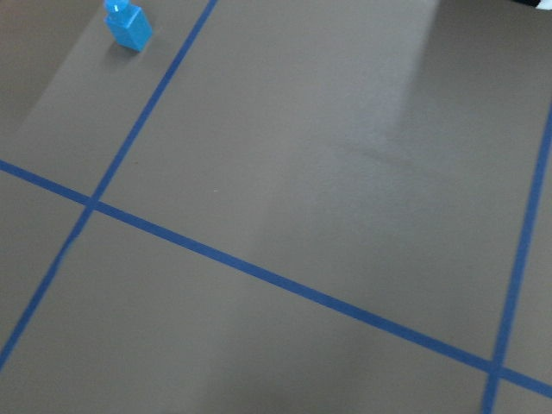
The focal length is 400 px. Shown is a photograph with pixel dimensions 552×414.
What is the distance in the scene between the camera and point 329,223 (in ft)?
1.260

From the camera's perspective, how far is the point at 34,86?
1.497 ft

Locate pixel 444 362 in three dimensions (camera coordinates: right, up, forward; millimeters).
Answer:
(142, -134, 339)

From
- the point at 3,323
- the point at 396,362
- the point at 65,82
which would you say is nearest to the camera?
the point at 396,362

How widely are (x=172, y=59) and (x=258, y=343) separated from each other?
326mm

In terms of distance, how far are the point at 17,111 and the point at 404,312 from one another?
1.511 ft

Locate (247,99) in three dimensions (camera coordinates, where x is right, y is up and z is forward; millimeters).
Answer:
(-33, 116, 435)

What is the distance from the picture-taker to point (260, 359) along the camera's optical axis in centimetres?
34.8

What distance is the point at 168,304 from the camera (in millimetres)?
368

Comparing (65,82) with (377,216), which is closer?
(377,216)

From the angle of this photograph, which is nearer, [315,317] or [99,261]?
[315,317]

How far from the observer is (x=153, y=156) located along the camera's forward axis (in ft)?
1.373

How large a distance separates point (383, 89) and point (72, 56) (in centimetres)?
36.0

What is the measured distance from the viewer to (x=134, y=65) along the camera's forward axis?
0.459m

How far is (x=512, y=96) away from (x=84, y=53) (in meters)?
0.481

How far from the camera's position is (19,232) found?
39.9 centimetres

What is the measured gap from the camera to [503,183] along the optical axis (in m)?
0.387

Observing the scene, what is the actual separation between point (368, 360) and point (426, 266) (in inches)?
3.92

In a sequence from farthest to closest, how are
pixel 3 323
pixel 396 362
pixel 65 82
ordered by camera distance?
pixel 65 82
pixel 3 323
pixel 396 362

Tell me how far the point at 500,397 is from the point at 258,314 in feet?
0.698

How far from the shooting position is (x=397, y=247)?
37.3cm

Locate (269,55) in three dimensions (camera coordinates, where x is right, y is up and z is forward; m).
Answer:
(-0.009, 0.170, 0.452)

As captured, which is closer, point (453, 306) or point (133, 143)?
point (453, 306)
